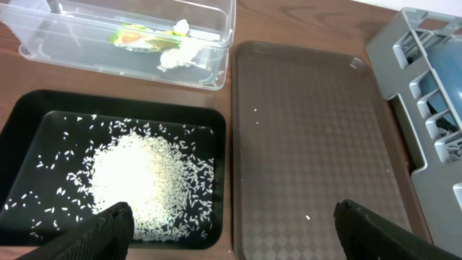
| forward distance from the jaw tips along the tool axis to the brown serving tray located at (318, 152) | 26.4 centimetres |
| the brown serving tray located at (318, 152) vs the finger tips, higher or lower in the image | higher |
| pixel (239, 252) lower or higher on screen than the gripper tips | lower |
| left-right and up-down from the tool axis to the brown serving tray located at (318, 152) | right: 14.3 centimetres / down: 13.3 centimetres |
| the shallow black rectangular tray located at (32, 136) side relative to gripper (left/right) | left |
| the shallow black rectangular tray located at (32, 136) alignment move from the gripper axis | left: 26.9 centimetres / down: 7.2 centimetres |
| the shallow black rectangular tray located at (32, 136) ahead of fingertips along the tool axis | 20.5 centimetres |
